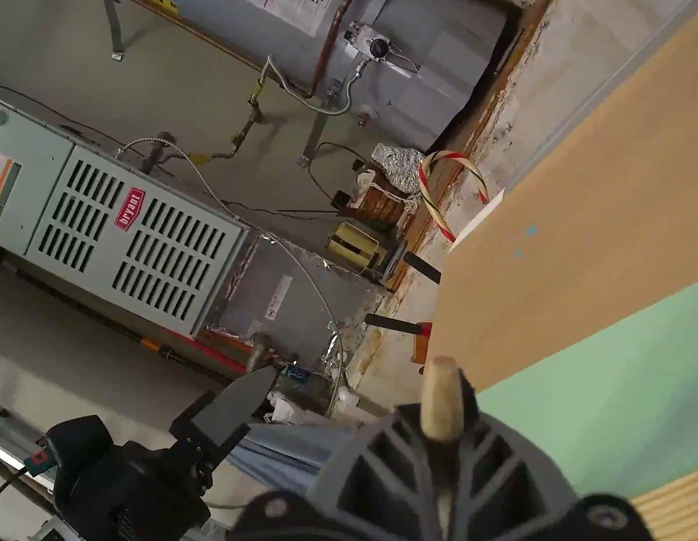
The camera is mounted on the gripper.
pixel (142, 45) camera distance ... 77.0 in
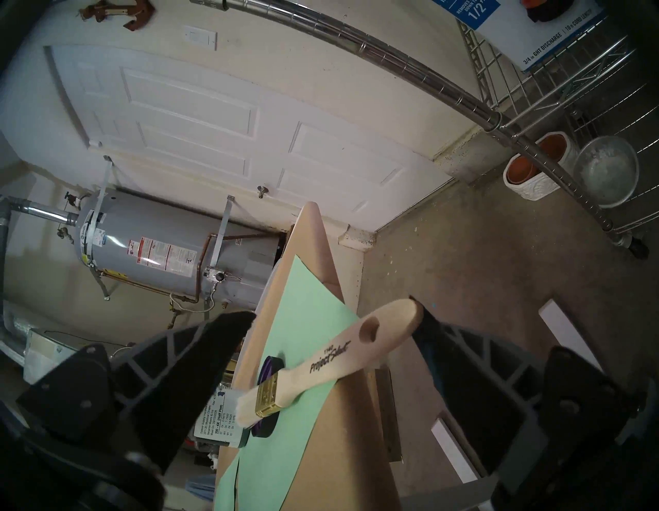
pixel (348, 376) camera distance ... 4.8 in
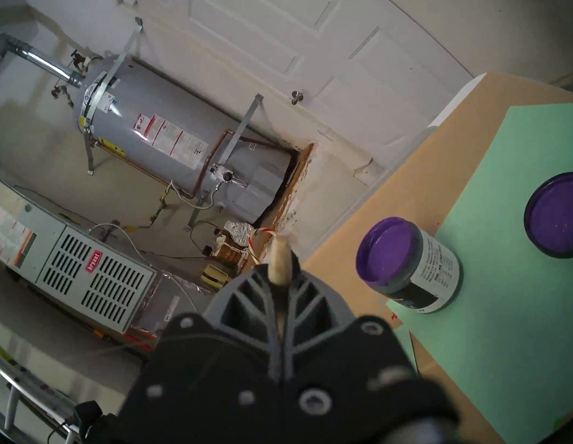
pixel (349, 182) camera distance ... 71.5 in
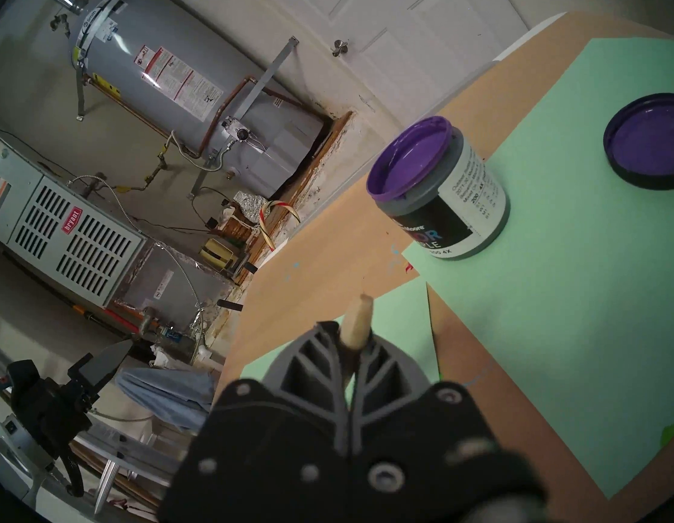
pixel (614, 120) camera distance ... 5.6 in
